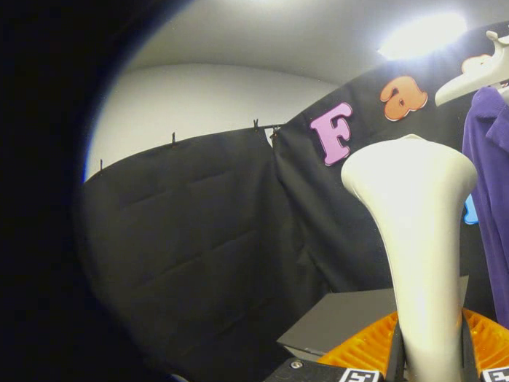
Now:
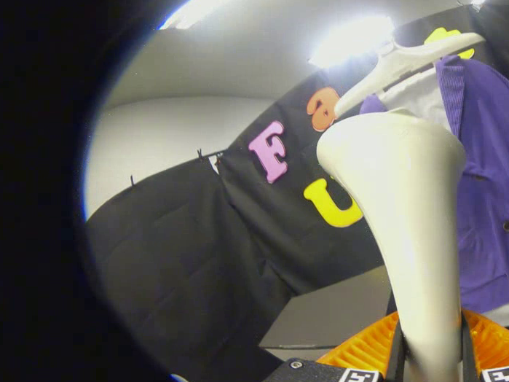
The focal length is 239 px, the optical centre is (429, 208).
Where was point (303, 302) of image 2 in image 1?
[339, 302]
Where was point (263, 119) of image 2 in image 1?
[330, 99]
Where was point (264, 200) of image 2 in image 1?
[317, 183]
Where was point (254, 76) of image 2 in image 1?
[321, 57]
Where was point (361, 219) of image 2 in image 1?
hidden
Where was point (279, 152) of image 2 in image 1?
[344, 136]
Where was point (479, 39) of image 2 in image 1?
out of view
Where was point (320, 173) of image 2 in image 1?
hidden
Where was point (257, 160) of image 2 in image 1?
[317, 139]
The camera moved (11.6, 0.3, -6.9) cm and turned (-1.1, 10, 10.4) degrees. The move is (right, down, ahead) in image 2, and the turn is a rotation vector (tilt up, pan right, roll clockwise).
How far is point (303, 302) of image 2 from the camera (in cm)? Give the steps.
Same point in image 1: (339, 302)
Lens distortion: too large to triangulate
Estimated depth: about 64.2 cm
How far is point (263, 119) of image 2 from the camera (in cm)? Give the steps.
Same point in image 1: (330, 99)
Lens distortion: too large to triangulate
Estimated depth: about 97.9 cm
